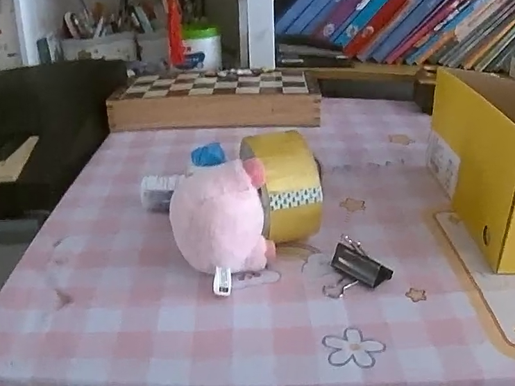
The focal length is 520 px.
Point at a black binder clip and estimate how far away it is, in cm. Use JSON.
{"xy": [359, 266], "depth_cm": 37.9}
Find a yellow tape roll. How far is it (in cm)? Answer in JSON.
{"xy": [286, 182], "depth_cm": 38.0}
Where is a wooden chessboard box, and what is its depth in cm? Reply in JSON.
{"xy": [212, 96], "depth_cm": 64.7}
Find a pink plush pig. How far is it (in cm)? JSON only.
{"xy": [219, 221], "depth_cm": 35.9}
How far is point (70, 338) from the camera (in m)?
0.340
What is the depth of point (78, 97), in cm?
67.4
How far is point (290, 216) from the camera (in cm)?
39.0
